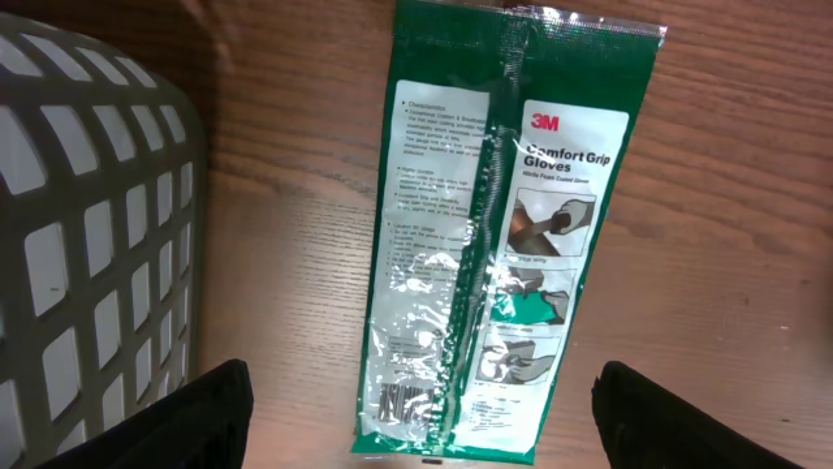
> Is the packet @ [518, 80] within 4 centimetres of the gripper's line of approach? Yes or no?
No.
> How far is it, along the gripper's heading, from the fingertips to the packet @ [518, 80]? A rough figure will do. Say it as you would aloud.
Seventeen centimetres.
